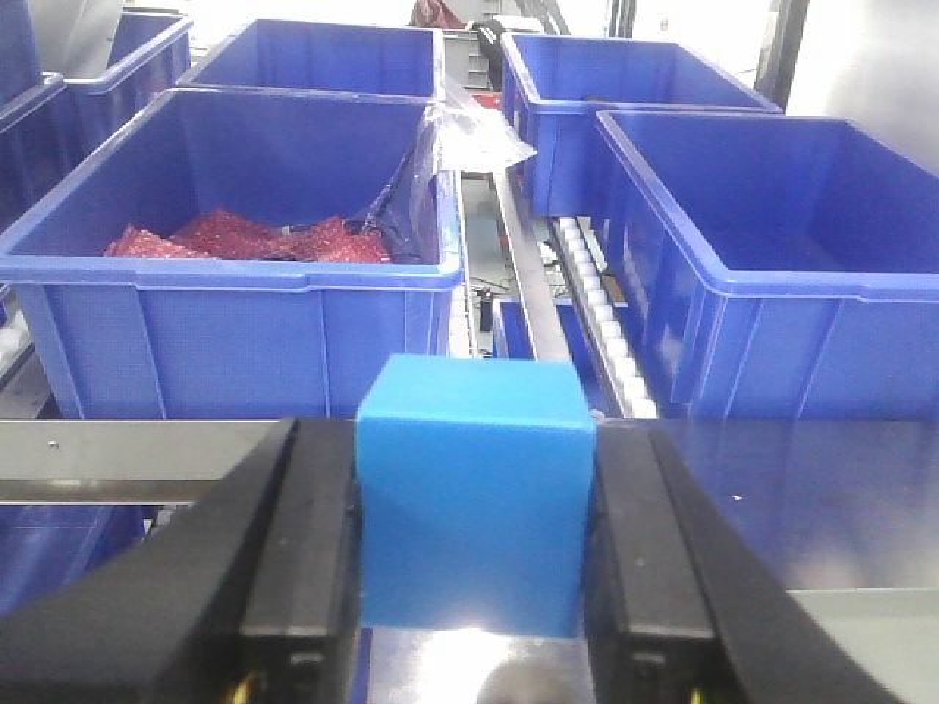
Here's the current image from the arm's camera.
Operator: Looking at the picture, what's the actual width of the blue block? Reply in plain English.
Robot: The width across the blue block works out to 3.2 centimeters.
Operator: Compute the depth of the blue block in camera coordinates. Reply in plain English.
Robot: The blue block sits 10.2 centimeters from the camera.
